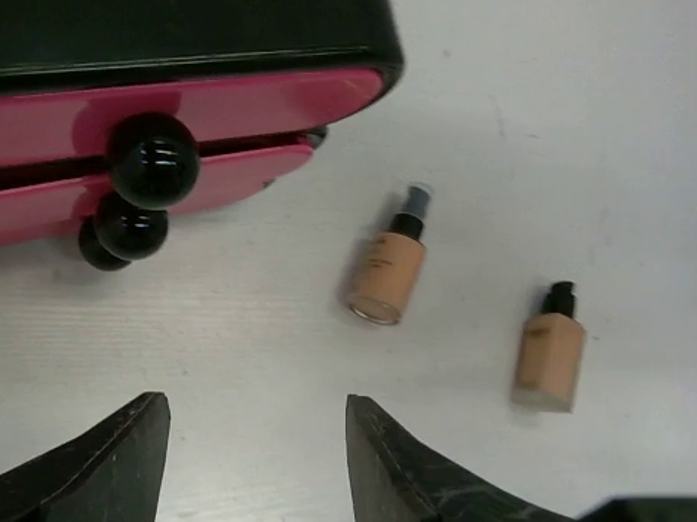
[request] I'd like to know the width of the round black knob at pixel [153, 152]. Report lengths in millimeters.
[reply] roughly 28 millimeters
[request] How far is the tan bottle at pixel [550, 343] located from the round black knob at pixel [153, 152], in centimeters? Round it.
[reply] roughly 34 centimeters
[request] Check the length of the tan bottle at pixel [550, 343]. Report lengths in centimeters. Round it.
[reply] roughly 10 centimeters
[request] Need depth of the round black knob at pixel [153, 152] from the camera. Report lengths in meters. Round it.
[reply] roughly 0.18 meters
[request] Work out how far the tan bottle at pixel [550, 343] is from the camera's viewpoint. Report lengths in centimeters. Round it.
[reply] roughly 42 centimeters
